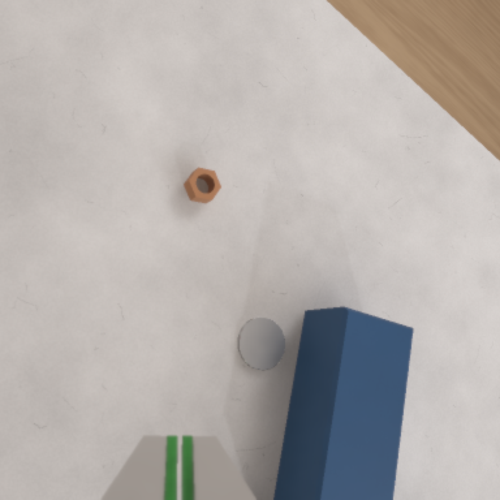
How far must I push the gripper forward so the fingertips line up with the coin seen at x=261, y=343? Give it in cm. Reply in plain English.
To be level with the coin seen at x=261, y=343, the gripper must still advance 11.3 centimetres.
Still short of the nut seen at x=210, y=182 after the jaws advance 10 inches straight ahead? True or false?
False
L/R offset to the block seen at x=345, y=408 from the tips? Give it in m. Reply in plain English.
In the left-right direction, the block seen at x=345, y=408 is displaced from the claw by 0.063 metres to the right.
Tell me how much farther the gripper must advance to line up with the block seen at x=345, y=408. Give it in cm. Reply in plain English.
The forward distance from the fingertips along the gripper's pointing direction to the block seen at x=345, y=408 is 8.5 centimetres.
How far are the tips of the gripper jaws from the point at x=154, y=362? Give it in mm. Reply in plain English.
Measured from the fingertips, the point at x=154, y=362 is 103 millimetres away.
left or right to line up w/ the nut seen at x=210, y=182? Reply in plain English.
To grasp the nut seen at x=210, y=182, the jaws have to slide right.
